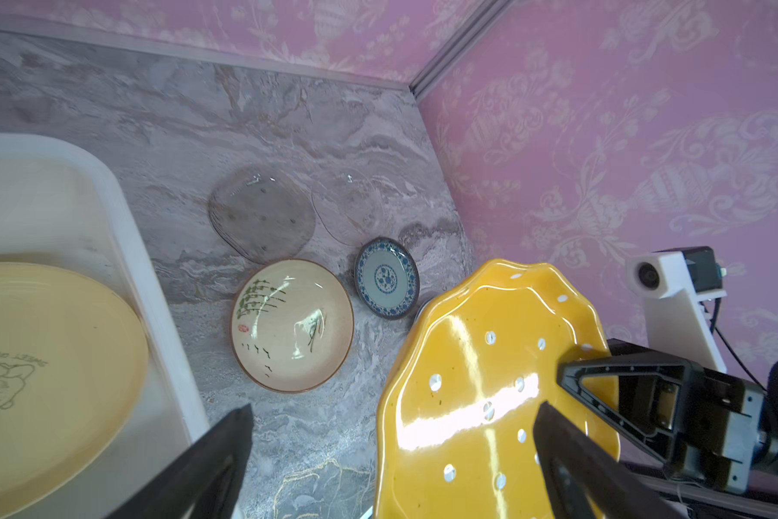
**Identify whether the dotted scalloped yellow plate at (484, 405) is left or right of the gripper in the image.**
Right.

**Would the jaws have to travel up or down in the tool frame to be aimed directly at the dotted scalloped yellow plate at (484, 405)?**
Down.

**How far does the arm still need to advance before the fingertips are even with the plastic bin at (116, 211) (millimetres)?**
About 149 millimetres.

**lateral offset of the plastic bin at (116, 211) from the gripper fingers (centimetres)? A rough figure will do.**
Left 20 centimetres.

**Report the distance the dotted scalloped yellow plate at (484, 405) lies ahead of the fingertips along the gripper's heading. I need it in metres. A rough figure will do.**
About 0.06 metres.

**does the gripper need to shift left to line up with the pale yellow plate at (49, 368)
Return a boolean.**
True

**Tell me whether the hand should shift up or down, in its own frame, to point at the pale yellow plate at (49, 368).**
Down.

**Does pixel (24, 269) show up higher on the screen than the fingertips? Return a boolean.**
True.

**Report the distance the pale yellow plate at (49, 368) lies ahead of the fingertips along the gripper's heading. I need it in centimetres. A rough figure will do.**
About 15 centimetres.

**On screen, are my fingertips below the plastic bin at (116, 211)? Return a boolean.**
True.

